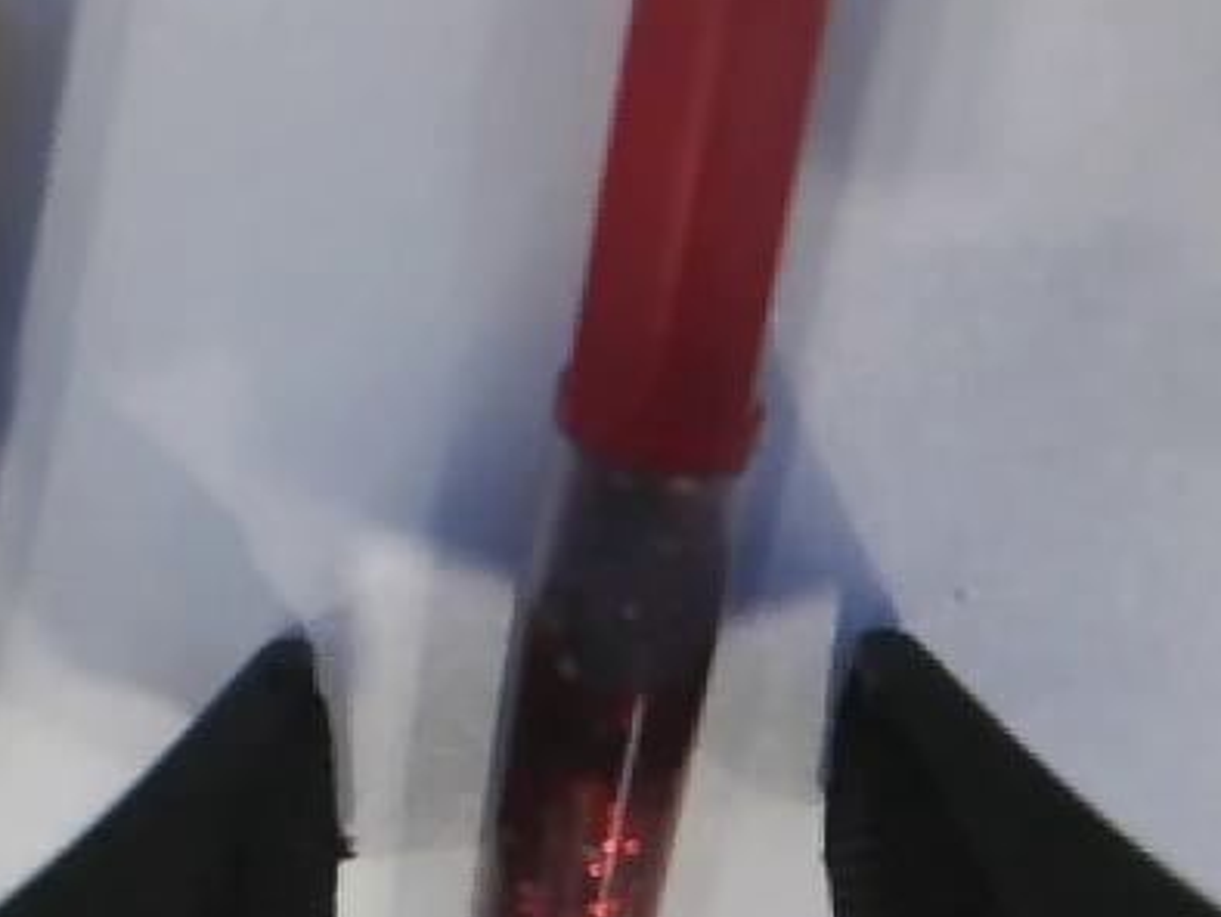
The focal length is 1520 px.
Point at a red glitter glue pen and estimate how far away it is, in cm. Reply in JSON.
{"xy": [661, 413], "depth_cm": 9.6}
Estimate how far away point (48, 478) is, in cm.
11.1
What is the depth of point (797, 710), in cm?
12.0
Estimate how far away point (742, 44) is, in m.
0.088
